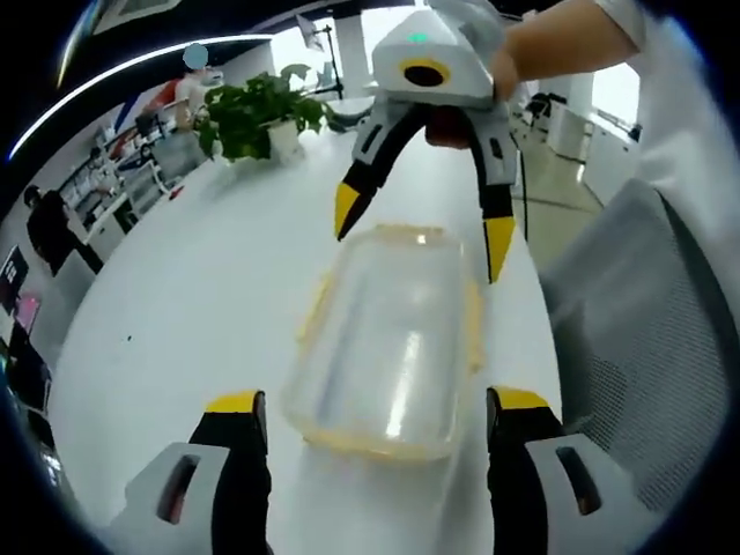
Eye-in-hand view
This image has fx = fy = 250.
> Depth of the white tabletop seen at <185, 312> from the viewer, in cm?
27.6cm.
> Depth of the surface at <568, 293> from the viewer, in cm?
22.1cm.
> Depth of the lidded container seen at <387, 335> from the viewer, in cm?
23.1cm.
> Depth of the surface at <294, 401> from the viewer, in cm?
19.4cm.
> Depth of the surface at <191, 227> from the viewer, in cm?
44.0cm.
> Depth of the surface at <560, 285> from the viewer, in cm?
23.3cm.
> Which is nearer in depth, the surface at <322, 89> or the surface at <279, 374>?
The surface at <279, 374>.
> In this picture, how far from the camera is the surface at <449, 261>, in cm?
28.4cm.
